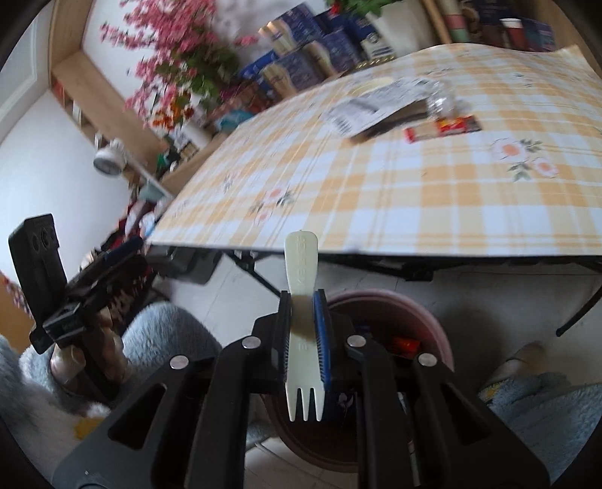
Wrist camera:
**Depth to the printed wrapper at (373, 107), please.**
Approximately 0.240 m.

**Find the depth of the red-and-yellow wrapper at (444, 128).**
Approximately 0.178 m.

**Measure how far the point at (296, 327) and the brown bin at (433, 320) are from each other.**
Approximately 0.201 m.

**For this image, determine the depth of the table at (414, 196).**
Approximately 0.166 m.

